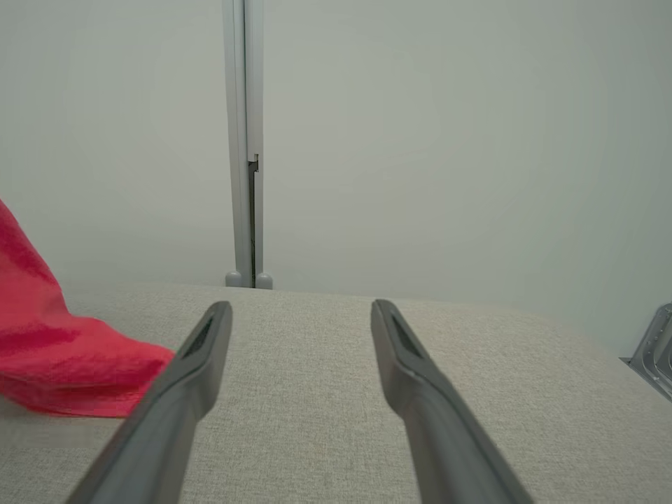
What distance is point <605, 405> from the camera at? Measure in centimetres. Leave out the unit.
31.8

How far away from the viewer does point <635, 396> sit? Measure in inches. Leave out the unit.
13.4

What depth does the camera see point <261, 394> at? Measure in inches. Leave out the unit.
10.5

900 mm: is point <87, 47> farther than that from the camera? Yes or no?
no

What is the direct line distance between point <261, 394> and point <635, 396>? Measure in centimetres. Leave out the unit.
35.4

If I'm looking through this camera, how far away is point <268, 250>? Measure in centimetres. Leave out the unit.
79.1

